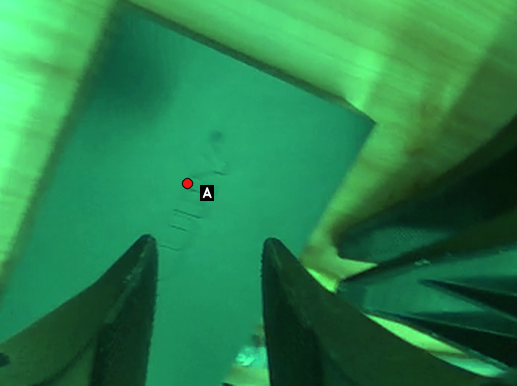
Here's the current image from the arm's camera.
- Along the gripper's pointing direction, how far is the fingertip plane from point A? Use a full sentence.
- Depth-wise, along the approach, point A lies in front of the fingers by 4.6 cm.
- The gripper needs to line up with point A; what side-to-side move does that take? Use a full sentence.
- Relative to the jaws, the side-to-side position of point A is 0.7 cm left.
